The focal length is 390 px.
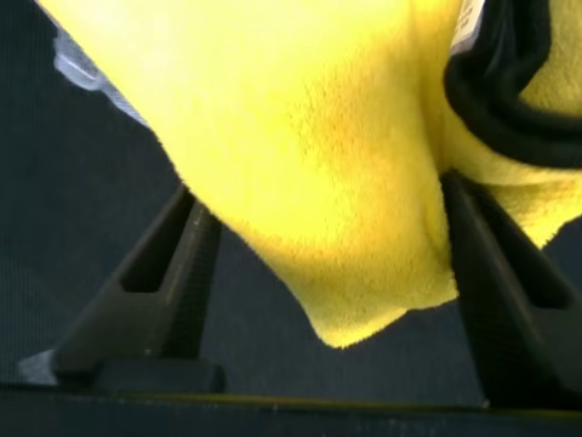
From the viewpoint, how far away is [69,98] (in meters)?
0.171

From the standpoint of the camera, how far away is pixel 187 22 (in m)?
0.079

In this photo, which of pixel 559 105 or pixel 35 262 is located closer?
pixel 559 105

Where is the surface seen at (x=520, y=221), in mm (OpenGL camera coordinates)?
(64, -1, -108)

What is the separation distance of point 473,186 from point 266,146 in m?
0.060

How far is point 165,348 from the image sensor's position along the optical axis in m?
0.073

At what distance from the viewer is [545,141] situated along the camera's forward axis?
0.264 ft

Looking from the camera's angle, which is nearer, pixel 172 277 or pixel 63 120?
pixel 172 277

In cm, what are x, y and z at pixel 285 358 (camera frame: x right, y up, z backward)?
(-0.3, -7.6, -21.3)

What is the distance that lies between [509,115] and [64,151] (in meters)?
0.174

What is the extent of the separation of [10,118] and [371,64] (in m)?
0.162

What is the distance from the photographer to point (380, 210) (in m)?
0.098

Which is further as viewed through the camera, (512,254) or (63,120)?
(63,120)

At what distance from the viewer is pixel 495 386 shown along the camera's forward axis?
0.087m

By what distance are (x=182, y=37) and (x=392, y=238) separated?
0.223 feet

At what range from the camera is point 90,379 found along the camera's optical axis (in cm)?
6.4

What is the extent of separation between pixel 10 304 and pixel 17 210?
44 millimetres

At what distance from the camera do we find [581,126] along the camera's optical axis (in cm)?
7.9

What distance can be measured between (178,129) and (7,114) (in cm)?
12.8

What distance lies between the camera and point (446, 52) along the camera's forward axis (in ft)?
0.322

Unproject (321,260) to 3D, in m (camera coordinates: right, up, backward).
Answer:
(0.008, -0.011, -0.103)
